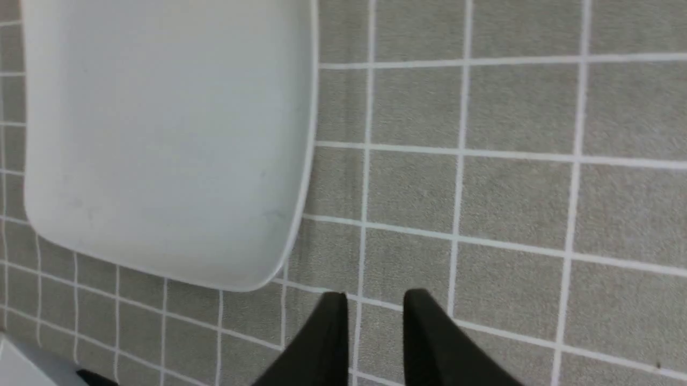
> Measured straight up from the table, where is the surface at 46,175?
Its height is 2.0 cm.
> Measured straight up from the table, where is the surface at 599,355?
Its height is 0.0 cm.
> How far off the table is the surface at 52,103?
It's 1.9 cm up.
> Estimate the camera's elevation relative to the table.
It's 22.3 cm up.
